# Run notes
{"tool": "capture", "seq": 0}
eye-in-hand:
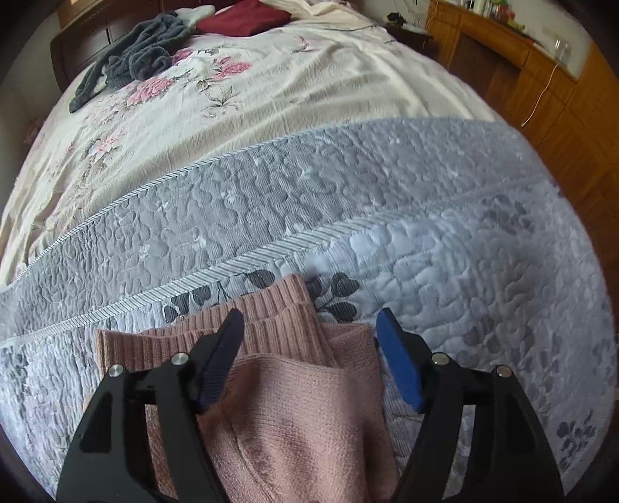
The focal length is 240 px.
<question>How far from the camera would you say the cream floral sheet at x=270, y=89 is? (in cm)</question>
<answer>34.1 cm</answer>
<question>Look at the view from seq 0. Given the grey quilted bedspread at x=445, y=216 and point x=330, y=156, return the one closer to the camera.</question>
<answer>The grey quilted bedspread at x=445, y=216</answer>
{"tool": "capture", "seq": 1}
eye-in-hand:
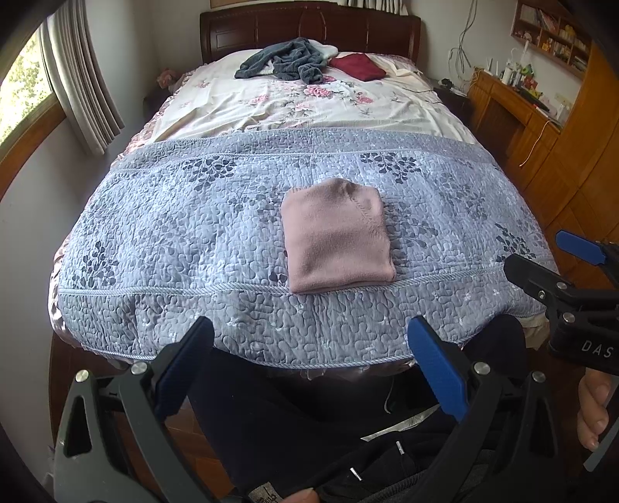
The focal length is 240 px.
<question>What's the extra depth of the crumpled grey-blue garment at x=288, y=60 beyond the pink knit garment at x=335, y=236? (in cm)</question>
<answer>60.3 cm</answer>
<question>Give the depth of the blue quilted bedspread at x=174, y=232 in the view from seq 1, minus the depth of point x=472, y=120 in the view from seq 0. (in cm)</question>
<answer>22.1 cm</answer>
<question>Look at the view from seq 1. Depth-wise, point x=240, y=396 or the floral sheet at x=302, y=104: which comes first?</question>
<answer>Point x=240, y=396</answer>
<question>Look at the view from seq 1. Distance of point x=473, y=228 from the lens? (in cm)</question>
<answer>55.4 cm</answer>
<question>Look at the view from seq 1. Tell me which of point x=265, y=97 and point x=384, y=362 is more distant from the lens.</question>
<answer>Point x=265, y=97</answer>
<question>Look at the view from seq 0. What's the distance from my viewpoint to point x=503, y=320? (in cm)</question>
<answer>16.4 cm</answer>
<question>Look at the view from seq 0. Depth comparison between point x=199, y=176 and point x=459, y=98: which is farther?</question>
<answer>Point x=459, y=98</answer>
